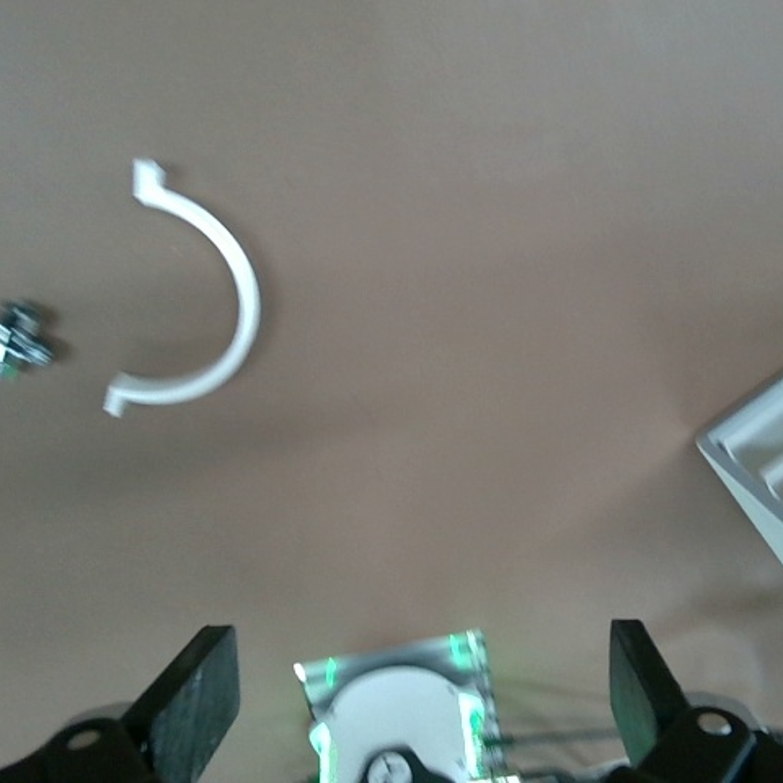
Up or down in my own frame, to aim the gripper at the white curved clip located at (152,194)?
Up
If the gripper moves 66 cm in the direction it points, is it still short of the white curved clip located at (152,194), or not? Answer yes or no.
No
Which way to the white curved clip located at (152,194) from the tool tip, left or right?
Left
